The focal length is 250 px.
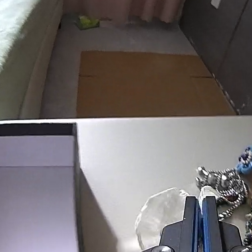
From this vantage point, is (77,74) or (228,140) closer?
(228,140)

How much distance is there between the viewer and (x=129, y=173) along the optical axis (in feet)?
0.779

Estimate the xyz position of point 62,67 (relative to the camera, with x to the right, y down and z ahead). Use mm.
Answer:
(-320, -282, 1150)

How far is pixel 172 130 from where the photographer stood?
28.3 cm

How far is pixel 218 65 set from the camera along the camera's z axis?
114.4 centimetres

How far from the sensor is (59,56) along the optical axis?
121.3 centimetres

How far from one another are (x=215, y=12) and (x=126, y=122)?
3.737ft

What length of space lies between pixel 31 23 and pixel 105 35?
2.914 feet

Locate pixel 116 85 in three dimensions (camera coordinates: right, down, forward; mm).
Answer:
(-46, -175, 1072)

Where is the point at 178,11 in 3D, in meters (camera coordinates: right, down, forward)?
(0.317, -0.794, 1.545)

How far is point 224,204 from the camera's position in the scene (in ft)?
0.691

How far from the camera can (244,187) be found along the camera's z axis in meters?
0.217

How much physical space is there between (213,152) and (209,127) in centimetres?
4.1

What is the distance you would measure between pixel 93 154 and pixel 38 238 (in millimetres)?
103

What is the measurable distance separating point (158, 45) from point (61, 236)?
134.7cm

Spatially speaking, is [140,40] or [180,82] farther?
[140,40]

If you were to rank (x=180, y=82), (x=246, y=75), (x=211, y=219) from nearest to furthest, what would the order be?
(x=211, y=219) → (x=246, y=75) → (x=180, y=82)

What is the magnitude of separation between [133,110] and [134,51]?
48.2 centimetres

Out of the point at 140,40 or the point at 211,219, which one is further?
the point at 140,40

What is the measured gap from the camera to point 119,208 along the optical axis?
0.210 meters

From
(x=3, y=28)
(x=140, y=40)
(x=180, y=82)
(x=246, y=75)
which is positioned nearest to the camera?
(x=3, y=28)

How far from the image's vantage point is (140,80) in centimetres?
111.4

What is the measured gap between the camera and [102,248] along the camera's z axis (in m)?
0.182
